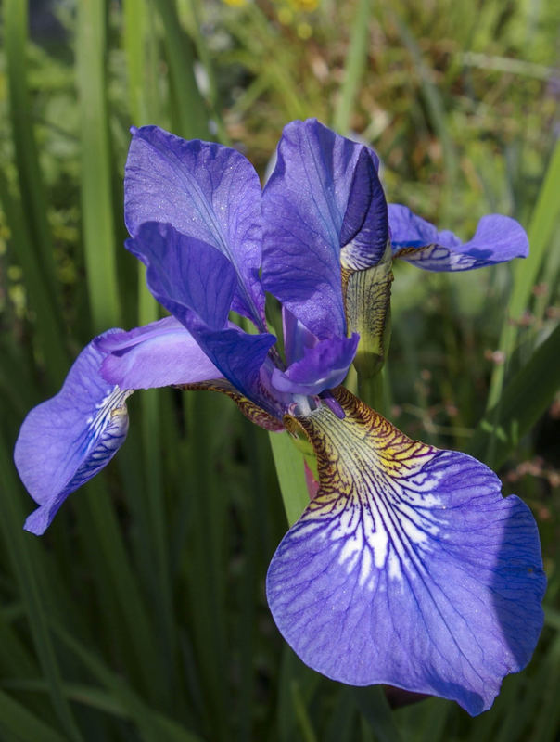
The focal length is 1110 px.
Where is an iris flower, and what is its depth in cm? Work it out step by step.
Position in the image: (381, 491)
Edge pixels: (149, 129), (483, 709)
Apparent size = √((483 - 149)² + (709 - 129)²) = 669 px
Physical size ≈ 11.0 cm
Depth = focal length · physical size / apparent size = 1110 · 11.0 / 669 = 18.3 cm
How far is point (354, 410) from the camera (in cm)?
19.0
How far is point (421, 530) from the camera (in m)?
0.176
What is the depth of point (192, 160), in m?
0.187
